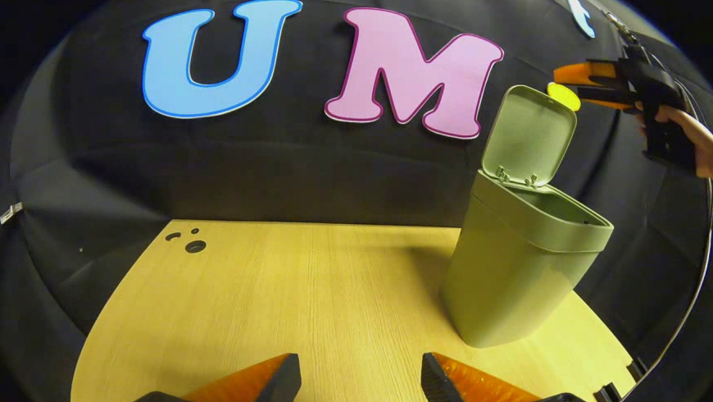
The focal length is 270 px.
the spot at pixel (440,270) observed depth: 559 millimetres
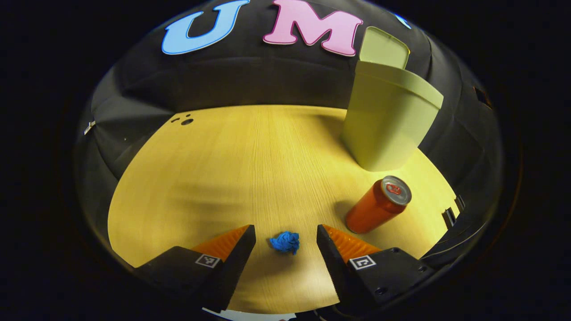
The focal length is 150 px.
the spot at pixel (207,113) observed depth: 488 millimetres
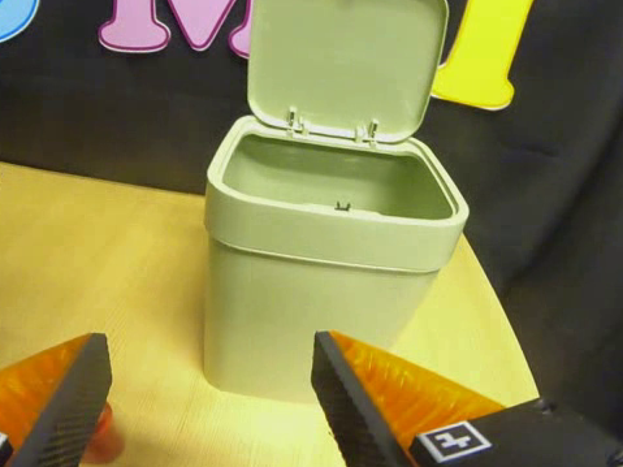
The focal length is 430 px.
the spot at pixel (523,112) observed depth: 622 millimetres
